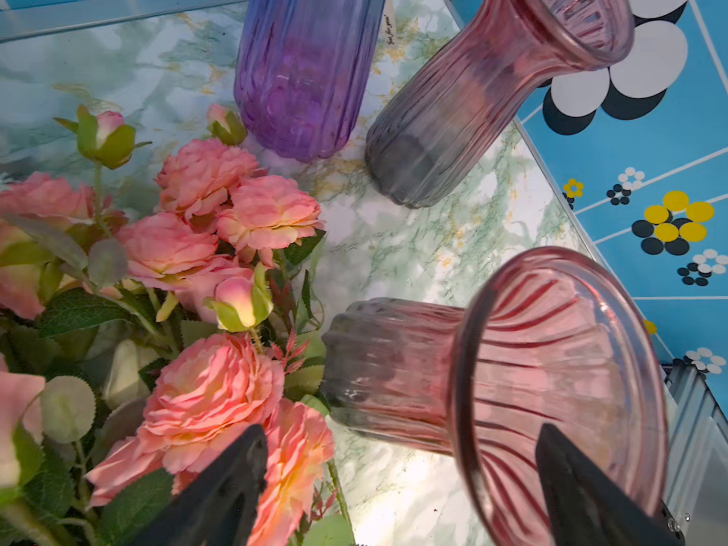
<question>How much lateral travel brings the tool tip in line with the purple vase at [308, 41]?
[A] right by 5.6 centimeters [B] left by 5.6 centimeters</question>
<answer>B</answer>
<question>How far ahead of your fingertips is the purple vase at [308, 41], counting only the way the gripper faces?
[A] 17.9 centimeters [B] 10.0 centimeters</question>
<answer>A</answer>
